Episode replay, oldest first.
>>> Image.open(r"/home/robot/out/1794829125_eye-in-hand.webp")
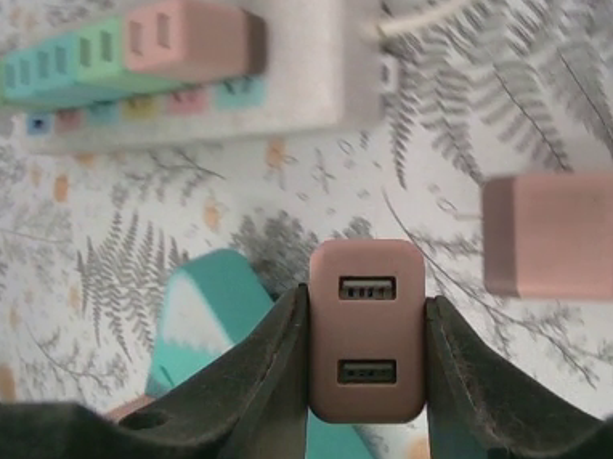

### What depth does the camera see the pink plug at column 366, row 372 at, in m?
0.135

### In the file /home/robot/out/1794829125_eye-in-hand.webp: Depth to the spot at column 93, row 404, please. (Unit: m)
0.472

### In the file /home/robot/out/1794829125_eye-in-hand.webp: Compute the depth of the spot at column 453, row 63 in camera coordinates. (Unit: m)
0.242

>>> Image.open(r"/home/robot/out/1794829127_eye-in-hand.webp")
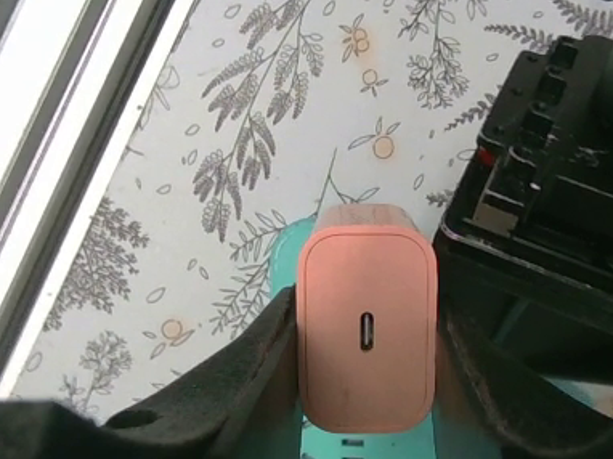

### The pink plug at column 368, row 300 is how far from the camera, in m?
0.121

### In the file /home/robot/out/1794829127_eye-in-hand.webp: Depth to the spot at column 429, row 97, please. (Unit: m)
0.246

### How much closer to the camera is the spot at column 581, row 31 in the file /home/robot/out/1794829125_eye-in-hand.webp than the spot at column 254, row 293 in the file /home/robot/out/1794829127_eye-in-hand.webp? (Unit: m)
0.043

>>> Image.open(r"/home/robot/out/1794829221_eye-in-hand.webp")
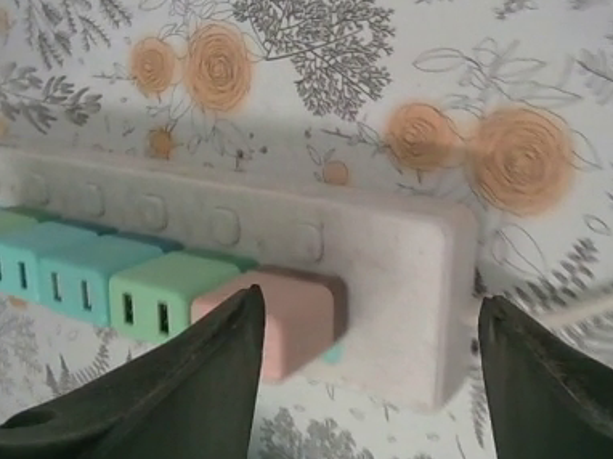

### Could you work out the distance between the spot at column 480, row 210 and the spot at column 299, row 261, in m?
0.074

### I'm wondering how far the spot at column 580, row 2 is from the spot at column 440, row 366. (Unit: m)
0.137

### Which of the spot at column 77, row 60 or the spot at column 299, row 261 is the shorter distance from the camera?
spot at column 299, row 261

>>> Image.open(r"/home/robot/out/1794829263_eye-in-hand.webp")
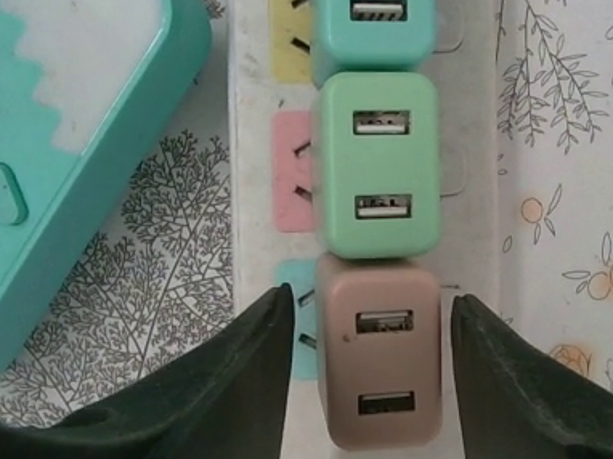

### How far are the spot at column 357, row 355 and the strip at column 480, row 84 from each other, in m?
0.090

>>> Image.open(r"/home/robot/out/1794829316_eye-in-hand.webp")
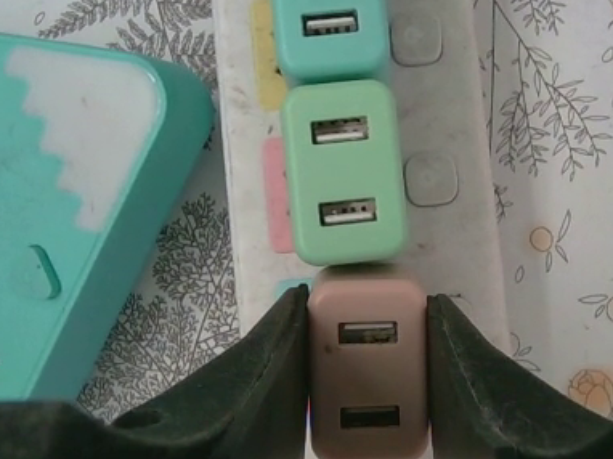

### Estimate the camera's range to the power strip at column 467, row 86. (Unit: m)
0.188

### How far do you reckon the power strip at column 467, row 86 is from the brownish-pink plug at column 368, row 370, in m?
0.100

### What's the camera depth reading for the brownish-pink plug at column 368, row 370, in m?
0.130

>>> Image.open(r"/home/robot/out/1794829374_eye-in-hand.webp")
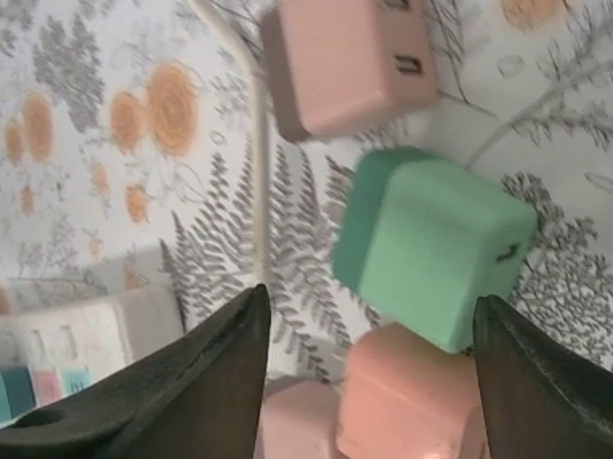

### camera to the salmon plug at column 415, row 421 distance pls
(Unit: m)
0.164

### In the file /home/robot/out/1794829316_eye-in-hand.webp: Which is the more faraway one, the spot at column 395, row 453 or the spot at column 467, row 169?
spot at column 467, row 169

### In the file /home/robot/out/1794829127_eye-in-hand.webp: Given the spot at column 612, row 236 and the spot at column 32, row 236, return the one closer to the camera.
spot at column 612, row 236

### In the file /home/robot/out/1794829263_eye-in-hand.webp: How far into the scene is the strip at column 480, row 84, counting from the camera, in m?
0.178

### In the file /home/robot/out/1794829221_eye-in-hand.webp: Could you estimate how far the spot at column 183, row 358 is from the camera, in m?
0.102

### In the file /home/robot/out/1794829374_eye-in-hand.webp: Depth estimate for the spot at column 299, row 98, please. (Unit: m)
0.181

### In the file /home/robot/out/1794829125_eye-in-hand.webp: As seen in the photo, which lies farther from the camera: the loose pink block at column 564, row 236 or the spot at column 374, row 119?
spot at column 374, row 119

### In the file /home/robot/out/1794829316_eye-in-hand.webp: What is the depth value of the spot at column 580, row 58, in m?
0.213

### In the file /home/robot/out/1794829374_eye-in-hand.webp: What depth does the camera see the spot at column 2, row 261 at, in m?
0.472

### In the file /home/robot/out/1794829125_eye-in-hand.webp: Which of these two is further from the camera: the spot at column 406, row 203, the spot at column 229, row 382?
spot at column 406, row 203

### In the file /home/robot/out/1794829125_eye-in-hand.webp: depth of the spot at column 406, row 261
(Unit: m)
0.135

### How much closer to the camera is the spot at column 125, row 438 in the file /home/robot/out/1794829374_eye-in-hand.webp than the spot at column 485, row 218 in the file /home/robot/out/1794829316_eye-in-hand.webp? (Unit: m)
0.118

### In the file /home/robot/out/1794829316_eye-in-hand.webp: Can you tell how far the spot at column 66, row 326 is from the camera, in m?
0.190

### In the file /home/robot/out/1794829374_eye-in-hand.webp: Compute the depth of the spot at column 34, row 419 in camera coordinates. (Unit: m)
0.078

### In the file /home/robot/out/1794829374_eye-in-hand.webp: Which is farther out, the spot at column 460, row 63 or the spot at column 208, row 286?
spot at column 208, row 286

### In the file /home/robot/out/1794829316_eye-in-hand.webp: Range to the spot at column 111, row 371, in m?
0.229

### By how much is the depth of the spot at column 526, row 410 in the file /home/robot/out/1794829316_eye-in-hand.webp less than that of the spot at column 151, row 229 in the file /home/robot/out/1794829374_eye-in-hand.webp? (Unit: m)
0.233

